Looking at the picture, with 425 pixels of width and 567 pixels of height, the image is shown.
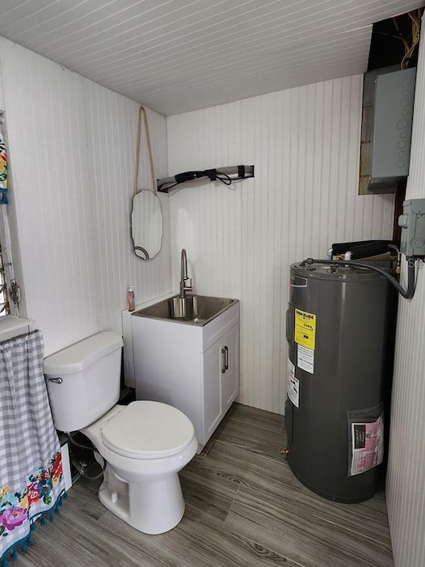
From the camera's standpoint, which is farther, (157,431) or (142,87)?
(142,87)

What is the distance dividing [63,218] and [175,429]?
4.17 ft

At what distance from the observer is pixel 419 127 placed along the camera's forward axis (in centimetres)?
117

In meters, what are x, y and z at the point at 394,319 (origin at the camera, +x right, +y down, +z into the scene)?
(0.93, 0.18, 1.53)

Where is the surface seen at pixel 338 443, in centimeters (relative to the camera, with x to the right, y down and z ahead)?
(65, 81, 158)

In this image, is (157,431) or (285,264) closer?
(157,431)

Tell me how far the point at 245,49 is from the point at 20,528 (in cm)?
255

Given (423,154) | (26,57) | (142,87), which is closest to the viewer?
(423,154)

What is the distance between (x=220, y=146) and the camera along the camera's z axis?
2152 mm

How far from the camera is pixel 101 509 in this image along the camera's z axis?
1604 mm

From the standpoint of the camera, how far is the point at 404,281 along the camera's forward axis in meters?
1.31

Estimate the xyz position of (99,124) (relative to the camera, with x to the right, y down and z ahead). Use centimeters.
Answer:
(-72, -101, 175)

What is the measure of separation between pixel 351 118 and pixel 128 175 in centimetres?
150

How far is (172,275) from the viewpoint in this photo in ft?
8.29

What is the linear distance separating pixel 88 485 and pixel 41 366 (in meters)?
0.82

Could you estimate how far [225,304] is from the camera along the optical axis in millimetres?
2330

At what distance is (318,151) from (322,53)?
21.3 inches

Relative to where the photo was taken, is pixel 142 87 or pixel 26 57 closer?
pixel 26 57

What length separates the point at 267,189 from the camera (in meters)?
2.07

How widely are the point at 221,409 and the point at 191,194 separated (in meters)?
1.65

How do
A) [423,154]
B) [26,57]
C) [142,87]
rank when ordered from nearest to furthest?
[423,154] < [26,57] < [142,87]

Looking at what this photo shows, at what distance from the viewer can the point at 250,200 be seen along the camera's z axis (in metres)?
2.13

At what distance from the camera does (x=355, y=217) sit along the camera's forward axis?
1.87 m
